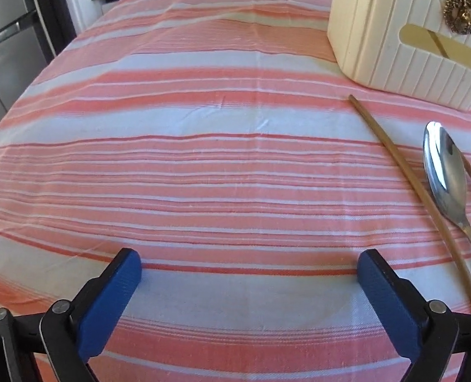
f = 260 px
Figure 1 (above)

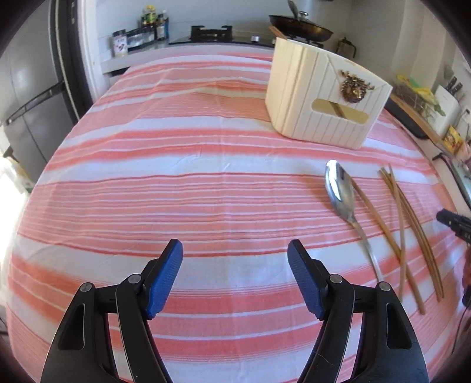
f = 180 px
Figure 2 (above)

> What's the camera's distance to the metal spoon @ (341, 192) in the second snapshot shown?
6.4 inches
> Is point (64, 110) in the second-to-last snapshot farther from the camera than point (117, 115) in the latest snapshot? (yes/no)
no
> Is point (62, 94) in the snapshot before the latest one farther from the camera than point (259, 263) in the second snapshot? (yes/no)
yes
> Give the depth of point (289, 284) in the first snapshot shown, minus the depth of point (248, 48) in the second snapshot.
-13.6 inches
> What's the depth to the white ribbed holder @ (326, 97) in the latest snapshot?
6.9 inches
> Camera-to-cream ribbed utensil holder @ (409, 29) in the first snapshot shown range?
5.0 inches
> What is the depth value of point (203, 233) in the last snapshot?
5.6 inches
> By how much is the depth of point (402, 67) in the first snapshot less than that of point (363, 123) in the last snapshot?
1.6 inches
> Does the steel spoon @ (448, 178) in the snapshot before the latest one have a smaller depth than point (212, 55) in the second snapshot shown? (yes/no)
yes
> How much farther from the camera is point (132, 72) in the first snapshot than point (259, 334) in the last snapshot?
4.0 inches
